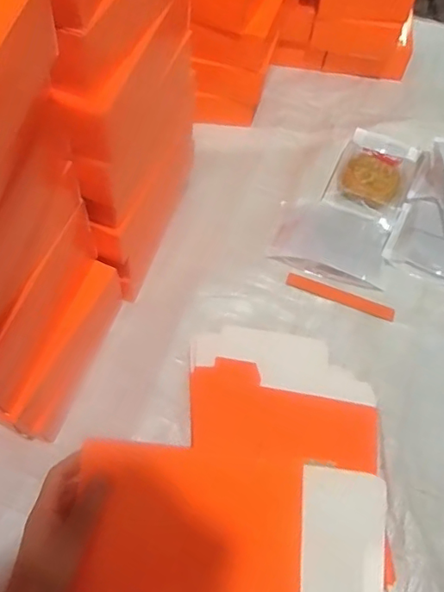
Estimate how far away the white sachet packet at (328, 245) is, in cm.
62.5
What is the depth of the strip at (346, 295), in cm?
59.8
